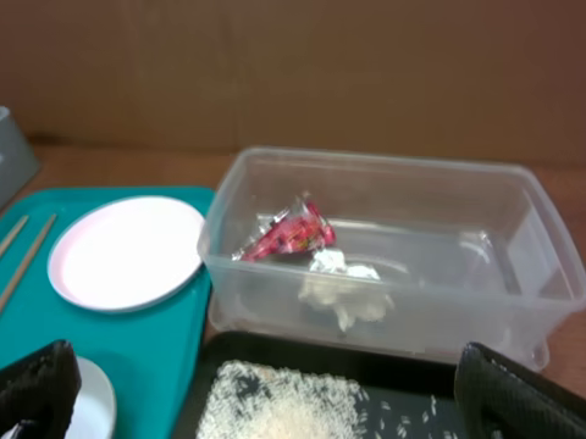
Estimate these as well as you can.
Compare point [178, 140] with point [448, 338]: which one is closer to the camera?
Point [448, 338].
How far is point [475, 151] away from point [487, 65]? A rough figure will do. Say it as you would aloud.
Thirteen centimetres.
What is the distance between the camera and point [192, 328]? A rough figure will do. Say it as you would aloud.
Thirty-nine centimetres.
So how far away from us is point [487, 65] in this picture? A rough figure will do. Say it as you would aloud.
Fifty-four centimetres.
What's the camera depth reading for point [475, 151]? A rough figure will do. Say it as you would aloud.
Sixty-two centimetres.
